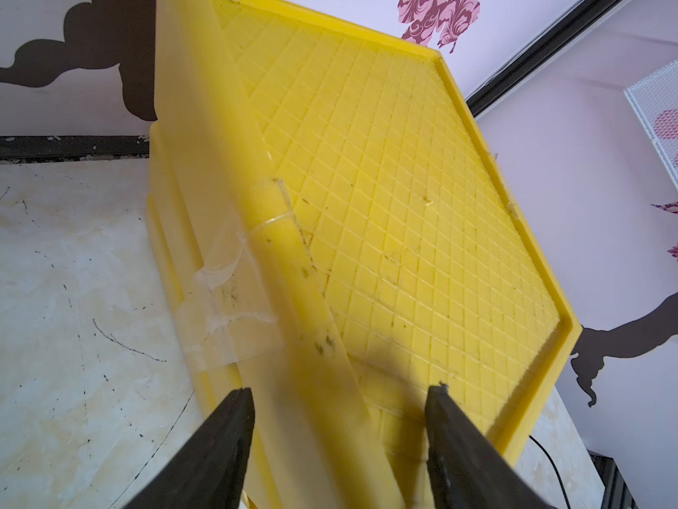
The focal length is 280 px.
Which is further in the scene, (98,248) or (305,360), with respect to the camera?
(98,248)

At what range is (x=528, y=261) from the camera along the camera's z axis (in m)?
0.186

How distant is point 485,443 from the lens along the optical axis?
72mm

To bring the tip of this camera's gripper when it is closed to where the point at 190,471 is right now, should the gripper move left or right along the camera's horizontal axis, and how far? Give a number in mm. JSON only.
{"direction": "left", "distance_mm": 30}

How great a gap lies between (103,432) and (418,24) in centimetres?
53.2

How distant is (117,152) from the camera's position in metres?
0.278

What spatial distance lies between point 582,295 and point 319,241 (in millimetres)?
706

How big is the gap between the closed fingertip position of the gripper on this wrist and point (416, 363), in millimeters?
32

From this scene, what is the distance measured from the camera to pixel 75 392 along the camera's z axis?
8.08 inches

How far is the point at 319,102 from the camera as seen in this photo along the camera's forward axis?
0.121m

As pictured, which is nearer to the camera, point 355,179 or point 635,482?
point 355,179

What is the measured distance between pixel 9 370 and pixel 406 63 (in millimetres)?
328

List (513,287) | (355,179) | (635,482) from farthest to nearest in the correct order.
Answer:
(635,482) → (513,287) → (355,179)

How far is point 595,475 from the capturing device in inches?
22.09

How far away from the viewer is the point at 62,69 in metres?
0.223

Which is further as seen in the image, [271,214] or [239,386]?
[239,386]

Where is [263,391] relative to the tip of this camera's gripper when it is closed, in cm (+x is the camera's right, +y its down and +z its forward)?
(-2.2, -0.5, -0.3)

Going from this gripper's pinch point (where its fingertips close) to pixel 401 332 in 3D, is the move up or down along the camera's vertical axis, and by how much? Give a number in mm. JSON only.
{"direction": "up", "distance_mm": 21}

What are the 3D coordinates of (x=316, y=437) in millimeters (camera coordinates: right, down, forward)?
(-6, 42, 72)

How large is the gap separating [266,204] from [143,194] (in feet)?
0.841

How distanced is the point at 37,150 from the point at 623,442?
1006 mm

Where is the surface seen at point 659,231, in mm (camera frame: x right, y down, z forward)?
(543, -36, 493)

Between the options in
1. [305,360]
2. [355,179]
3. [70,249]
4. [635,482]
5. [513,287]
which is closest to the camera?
[305,360]

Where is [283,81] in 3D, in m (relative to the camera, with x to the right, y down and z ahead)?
(-0.022, -0.065, 0.111)

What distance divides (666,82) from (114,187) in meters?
0.755

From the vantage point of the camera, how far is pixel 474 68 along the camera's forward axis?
545 mm

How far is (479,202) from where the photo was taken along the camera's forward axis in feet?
0.559
